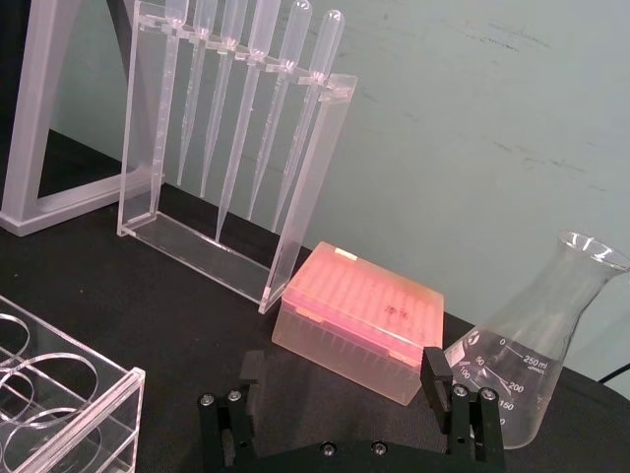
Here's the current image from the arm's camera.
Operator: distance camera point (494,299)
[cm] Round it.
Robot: approximately 68 centimeters
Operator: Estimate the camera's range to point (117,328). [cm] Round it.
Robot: approximately 27 centimeters
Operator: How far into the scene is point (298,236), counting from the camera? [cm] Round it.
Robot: approximately 32 centimeters
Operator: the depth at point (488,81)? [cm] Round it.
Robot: approximately 56 centimeters
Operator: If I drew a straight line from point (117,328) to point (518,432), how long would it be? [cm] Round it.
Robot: approximately 28 centimeters
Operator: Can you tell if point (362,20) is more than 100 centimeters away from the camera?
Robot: no
